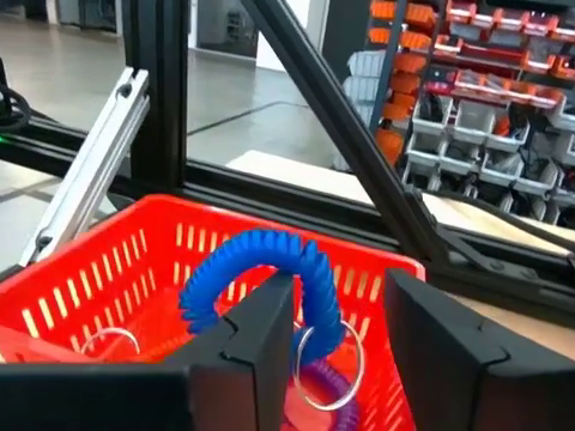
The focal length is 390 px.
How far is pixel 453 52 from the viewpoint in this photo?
1.70m

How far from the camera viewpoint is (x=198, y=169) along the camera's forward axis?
1.185ft

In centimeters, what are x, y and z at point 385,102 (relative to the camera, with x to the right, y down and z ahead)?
(56.2, -65.0, 221.0)

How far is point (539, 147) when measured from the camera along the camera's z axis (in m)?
1.67

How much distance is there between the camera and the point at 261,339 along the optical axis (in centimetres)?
6.5

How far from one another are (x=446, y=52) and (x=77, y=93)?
288.5 cm

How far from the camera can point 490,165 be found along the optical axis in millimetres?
1730

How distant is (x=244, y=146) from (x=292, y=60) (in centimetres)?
268.5

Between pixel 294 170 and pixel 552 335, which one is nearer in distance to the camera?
pixel 552 335

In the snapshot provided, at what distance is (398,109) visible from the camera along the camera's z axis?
218.6 cm

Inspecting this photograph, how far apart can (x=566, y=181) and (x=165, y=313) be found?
196.6 centimetres

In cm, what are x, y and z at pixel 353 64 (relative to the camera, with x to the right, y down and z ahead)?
(38.4, -87.3, 222.1)

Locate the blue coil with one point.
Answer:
[258, 248]

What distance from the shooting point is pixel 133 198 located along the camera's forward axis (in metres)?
0.32

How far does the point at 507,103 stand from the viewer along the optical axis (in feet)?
5.47

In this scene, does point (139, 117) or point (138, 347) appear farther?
point (139, 117)

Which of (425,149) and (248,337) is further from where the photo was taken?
(425,149)

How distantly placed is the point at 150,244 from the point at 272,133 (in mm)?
3150
